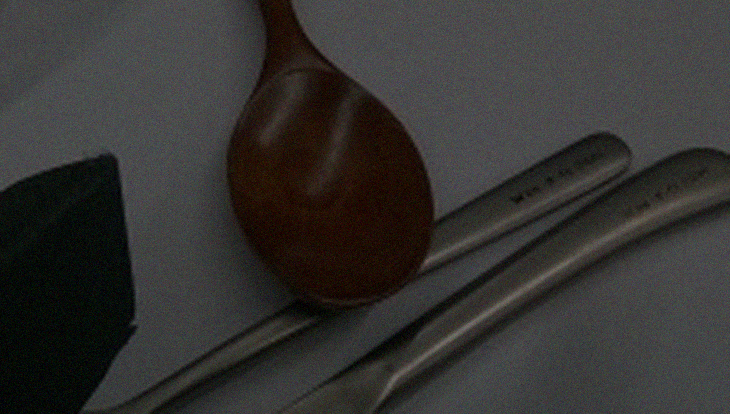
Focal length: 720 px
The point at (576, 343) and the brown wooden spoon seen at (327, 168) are 6 centimeters apart.
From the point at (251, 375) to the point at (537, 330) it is 6 centimeters.
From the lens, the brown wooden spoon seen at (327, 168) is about 15 centimeters away.
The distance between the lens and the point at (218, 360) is 14 centimeters.
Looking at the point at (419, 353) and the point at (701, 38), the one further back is the point at (701, 38).
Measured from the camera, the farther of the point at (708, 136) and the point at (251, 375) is the point at (708, 136).
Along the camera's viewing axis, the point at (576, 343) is 15 centimeters out.
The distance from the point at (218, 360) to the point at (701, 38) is 17 centimeters.
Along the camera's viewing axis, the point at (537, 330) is 15 centimeters out.
